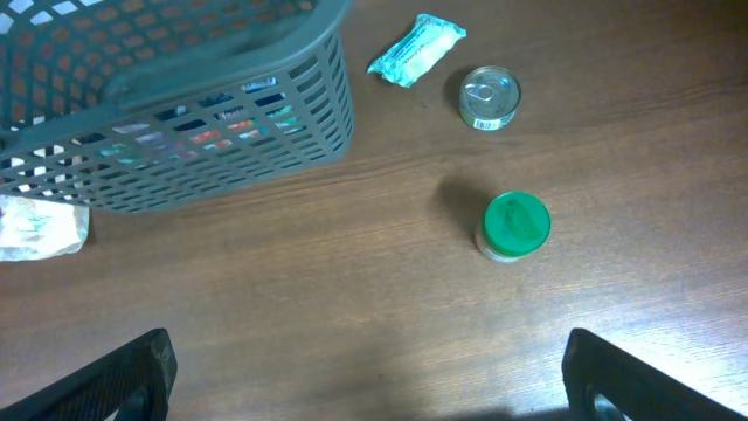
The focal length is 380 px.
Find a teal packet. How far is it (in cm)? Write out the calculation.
Location: (416, 49)
Opposite edges: (387, 80), (446, 21)
Span in the image = sqrt((446 - 387)**2 + (80 - 21)**2) = 83 px
True span ~ 11.5 cm
Distance from the camera = focal length * true span / span in the image = 380 * 11.5 / 83 = 52.7 cm
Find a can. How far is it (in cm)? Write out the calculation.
Location: (489, 96)
Opposite edges: (490, 66), (490, 130)
Span in the image = 130 - 66 = 64 px
True span ~ 8.2 cm
Distance from the camera = focal length * true span / span in the image = 380 * 8.2 / 64 = 48.7 cm
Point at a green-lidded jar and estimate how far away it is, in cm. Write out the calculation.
Location: (516, 225)
Opposite edges: (482, 225), (551, 225)
Span in the image = 551 - 482 = 69 px
True span ~ 6.7 cm
Distance from the camera = focal length * true span / span in the image = 380 * 6.7 / 69 = 36.9 cm
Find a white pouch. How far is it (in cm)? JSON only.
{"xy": [34, 225], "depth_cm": 54.8}
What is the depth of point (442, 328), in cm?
45.0
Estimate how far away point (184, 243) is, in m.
0.521
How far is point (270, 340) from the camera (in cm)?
47.4
